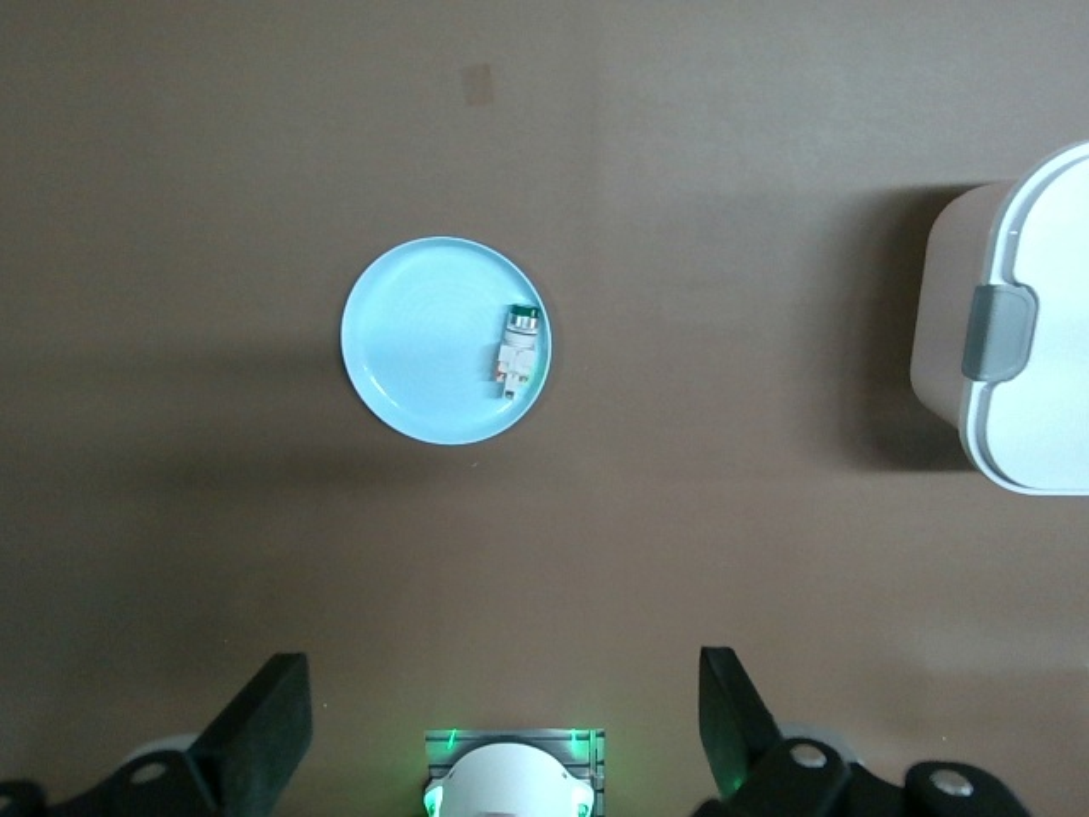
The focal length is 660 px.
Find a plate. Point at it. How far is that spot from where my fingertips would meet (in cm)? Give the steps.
Where the fingertips would meet: pixel (508, 664), depth ≈ 16.4 cm
Plate: pixel (426, 310), depth ≈ 58.7 cm
Forward = object depth − fingertip depth = 58.7 − 16.4 = 42.3 cm
Right of the fingertips ≈ -10.0 cm
Down from the fingertips ≈ -15.5 cm
Straight-line distance = √(forward² + right² + down²) = √(42.3² + (-10.0)² + (-15.5)²) = 46.1 cm
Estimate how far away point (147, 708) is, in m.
0.72
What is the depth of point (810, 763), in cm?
10.1
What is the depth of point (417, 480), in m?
0.64
